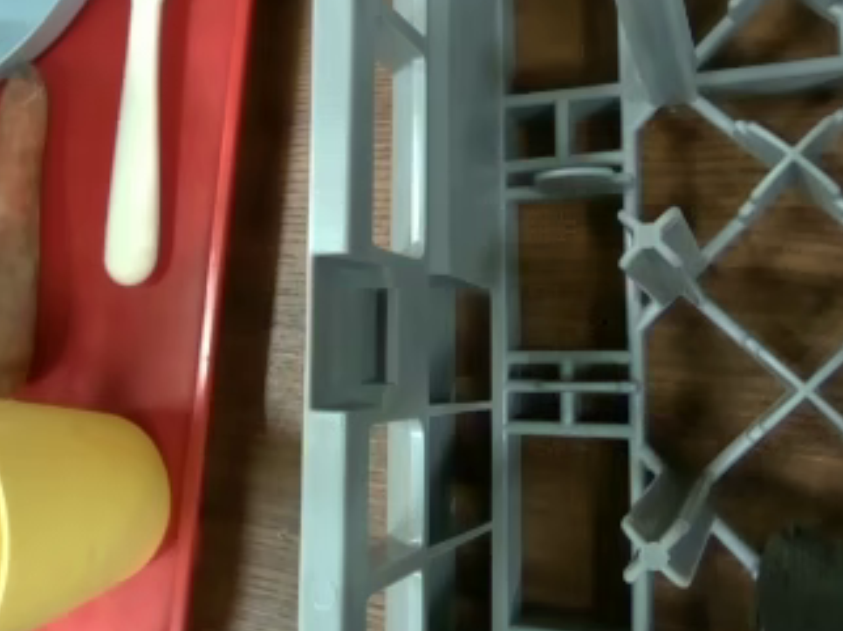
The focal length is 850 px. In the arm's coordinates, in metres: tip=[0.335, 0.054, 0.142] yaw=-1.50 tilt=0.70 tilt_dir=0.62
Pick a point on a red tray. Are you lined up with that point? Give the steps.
Red tray: pixel (126, 339)
Where the gripper would land if it went straight down: (578, 461)
Error right in the image ~ -0.157 m
Error up in the image ~ 0.036 m
Image right, in the arm's axes = (cos(yaw), sin(yaw)) = (cos(-1.50), sin(-1.50)) = (0.071, -0.997)
Image up, in the arm's axes = (-sin(yaw), cos(yaw)) = (0.997, 0.071)
Move = error right * image right + error up * image up = -0.157 * (0.071, -0.997) + 0.036 * (0.997, 0.071) = (0.025, 0.159) m
New position = tip + move = (0.335, 0.054) + (0.025, 0.159) = (0.360, 0.213) m
Length of the move = sqrt(0.025**2 + 0.159**2) = 0.161 m
Lined up (within 0.02 m)? 0.161 >= 0.02, so no
